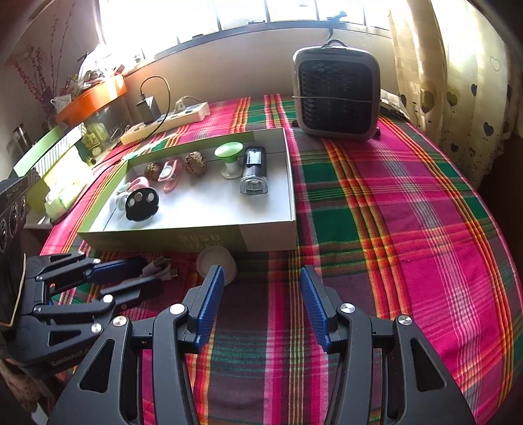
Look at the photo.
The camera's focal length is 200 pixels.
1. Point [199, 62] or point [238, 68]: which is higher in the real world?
point [199, 62]
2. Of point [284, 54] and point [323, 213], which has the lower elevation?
point [323, 213]
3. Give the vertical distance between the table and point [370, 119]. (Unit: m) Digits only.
0.043
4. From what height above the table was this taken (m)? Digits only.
0.135
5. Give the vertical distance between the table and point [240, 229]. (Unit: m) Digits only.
0.032
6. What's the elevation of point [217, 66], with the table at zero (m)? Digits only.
0.103
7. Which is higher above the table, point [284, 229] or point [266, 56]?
point [266, 56]
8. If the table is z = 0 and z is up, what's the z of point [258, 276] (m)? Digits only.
0.000
